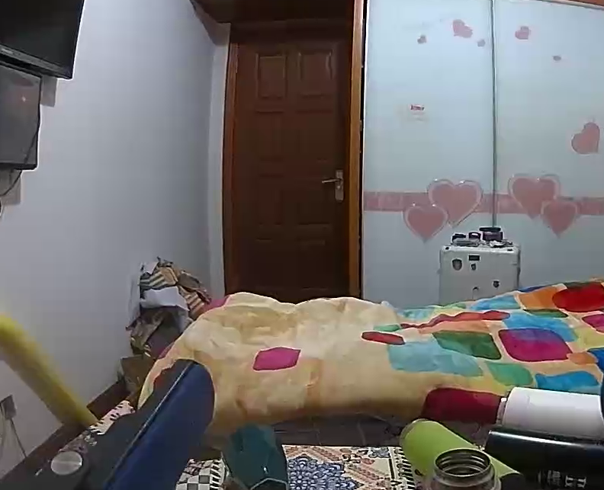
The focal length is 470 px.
Operator: How far off is the spot at pixel (x=37, y=414) from whoever took this picture?
Robot: Looks like 1.34m.
Operator: Compute the depth of the spot at pixel (x=88, y=96) in camera coordinates.
Robot: The camera is 1.67m from the spot at pixel (x=88, y=96).
Operator: Less than 1m between the lens and the spot at pixel (x=361, y=234)? True or false?
Robot: False
Operator: is the spot at pixel (x=362, y=244) behind the spot at pixel (x=576, y=336) depth-wise
True or false?
Robot: True
Operator: What's the camera's distance to the spot at pixel (x=183, y=232)?
Robot: It's roughly 2.74m from the lens.
Operator: I want to know how far the spot at pixel (x=396, y=278) is from the camera.
Robot: Around 2.44m.
